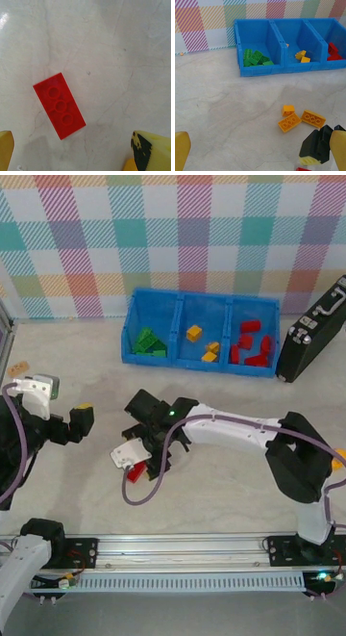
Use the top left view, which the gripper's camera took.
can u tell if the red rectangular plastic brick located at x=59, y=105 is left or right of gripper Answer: Left.
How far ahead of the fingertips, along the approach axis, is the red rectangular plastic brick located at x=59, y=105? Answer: 5.2 cm.
